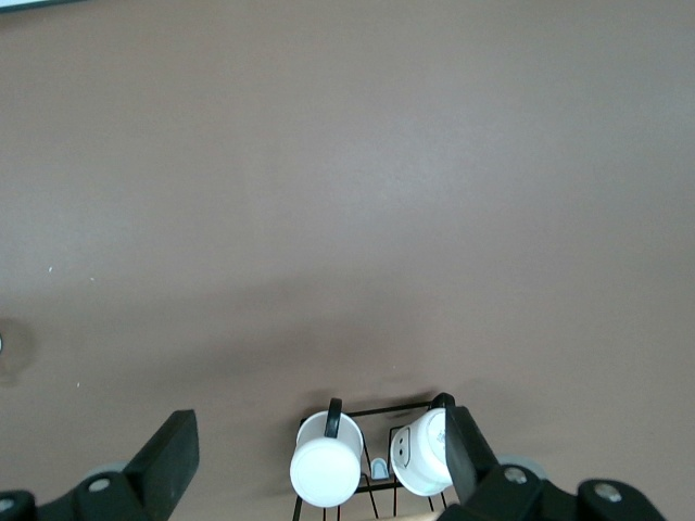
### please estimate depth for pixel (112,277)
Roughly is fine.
roughly 64 cm

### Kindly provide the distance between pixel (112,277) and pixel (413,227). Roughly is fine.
roughly 46 cm

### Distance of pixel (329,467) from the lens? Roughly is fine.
roughly 50 cm

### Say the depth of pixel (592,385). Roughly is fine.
roughly 65 cm

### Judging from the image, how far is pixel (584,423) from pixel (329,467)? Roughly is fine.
roughly 42 cm

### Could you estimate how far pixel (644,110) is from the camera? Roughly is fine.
roughly 60 cm

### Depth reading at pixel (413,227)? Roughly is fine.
roughly 63 cm

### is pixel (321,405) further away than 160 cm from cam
nope

